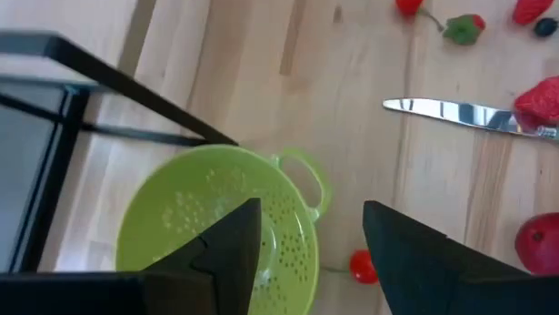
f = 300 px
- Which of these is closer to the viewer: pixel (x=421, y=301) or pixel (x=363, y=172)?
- pixel (x=421, y=301)
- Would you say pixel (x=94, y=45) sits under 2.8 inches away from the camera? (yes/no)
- no
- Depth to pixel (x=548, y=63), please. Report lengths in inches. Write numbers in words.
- nine inches
